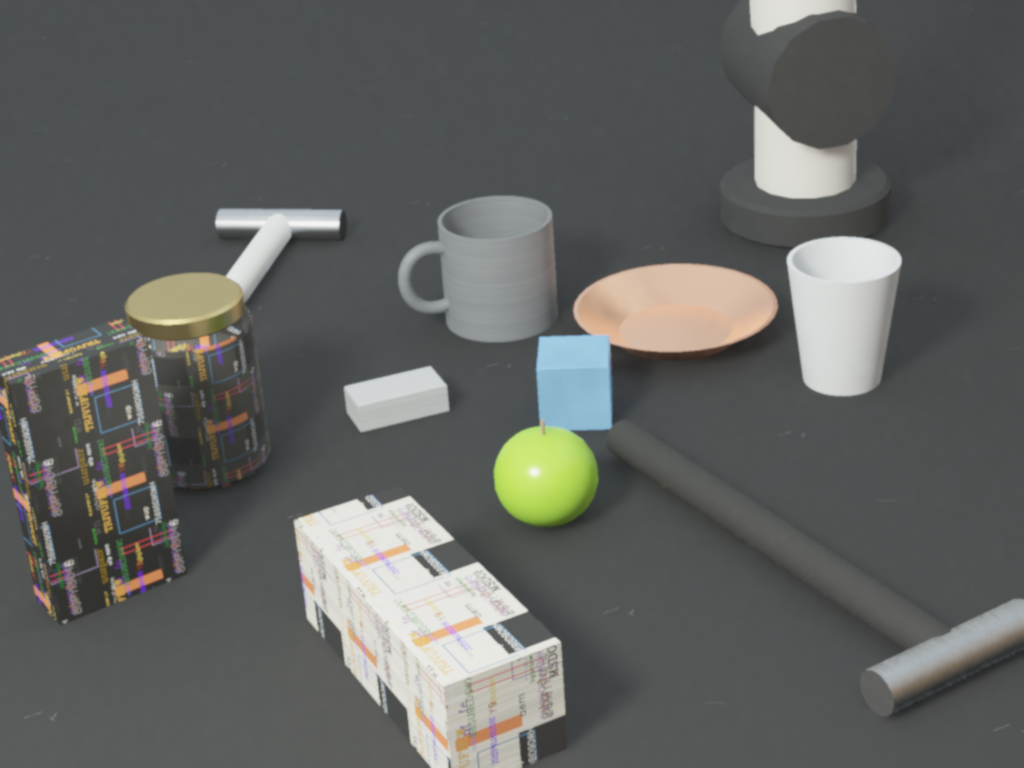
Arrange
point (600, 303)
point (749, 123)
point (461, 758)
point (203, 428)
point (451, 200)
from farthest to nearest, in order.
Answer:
point (749, 123), point (451, 200), point (600, 303), point (203, 428), point (461, 758)

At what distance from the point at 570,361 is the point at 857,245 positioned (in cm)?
22.7

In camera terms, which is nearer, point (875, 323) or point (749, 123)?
point (875, 323)

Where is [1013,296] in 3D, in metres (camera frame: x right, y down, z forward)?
(0.386, -0.067, 1.480)

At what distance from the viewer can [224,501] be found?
4.202 ft

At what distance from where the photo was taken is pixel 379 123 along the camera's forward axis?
192.0cm

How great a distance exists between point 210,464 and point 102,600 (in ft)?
0.465

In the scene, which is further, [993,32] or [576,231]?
[993,32]

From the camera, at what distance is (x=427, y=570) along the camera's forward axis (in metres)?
1.061

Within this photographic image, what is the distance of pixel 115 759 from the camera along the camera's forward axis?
104.4 centimetres

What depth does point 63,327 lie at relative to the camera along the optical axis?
60.64 inches

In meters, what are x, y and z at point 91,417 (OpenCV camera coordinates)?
(-0.246, 0.020, 1.123)

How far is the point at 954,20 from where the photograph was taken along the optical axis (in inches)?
82.54

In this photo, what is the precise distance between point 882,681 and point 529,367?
1.556 ft

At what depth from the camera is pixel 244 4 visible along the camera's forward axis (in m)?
2.327

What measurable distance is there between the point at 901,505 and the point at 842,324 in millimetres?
156

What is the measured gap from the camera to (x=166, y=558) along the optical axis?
3.903 feet

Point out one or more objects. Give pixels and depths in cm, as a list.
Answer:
- mug [491, 271]: 144.0 cm
- jar [204, 377]: 125.1 cm
